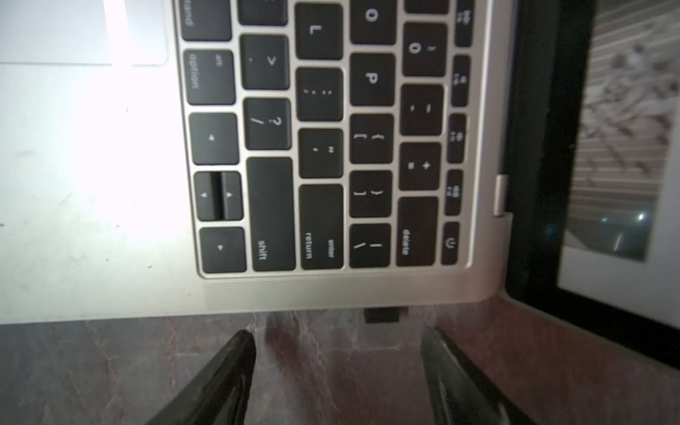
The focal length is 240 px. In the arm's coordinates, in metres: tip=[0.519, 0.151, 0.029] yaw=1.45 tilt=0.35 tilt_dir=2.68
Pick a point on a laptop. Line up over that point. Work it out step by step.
Laptop: at (251, 155)
Going straight down, the gripper lands at: (333, 321)
Error right in the image ~ -0.031 m
Error up in the image ~ 0.069 m
Image right, in the arm's axes = (cos(yaw), sin(yaw)) = (cos(1.45), sin(1.45)) = (0.121, 0.993)
Image up, in the arm's axes = (-sin(yaw), cos(yaw)) = (-0.993, 0.121)
Move = error right * image right + error up * image up = -0.031 * (0.121, 0.993) + 0.069 * (-0.993, 0.121) = (-0.072, -0.022) m
New position = tip + move = (0.519, 0.151) + (-0.072, -0.022) = (0.447, 0.129) m
Length of the move = sqrt((-0.072)**2 + (-0.022)**2) = 0.075 m
Lined up before the move (within 0.02 m)? 0.075 >= 0.02, so no
